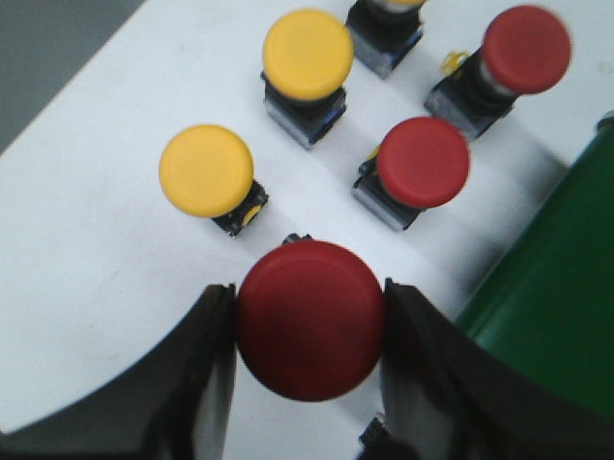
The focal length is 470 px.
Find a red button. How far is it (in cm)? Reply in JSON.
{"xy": [312, 316], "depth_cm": 11.4}
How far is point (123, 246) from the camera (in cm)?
26.1
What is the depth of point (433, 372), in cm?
8.0
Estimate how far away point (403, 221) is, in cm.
23.9
